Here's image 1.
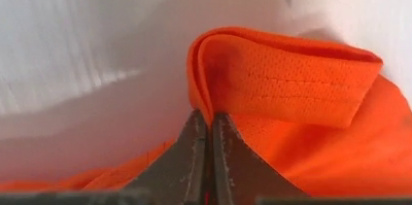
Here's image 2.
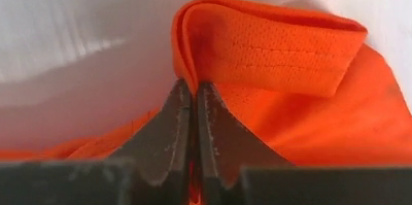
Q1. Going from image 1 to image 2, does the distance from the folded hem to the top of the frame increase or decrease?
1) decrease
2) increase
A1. 1

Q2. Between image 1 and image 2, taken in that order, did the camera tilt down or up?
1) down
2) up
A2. 1

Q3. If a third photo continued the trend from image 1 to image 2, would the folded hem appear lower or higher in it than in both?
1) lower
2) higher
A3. 2

